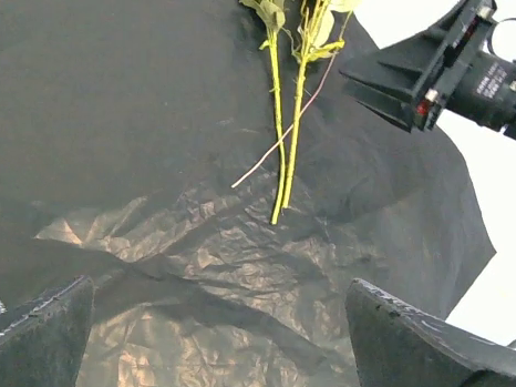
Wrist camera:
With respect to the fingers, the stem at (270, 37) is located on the right.
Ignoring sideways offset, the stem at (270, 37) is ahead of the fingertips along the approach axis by 38.9 centimetres.
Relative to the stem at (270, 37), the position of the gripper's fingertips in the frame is lower.
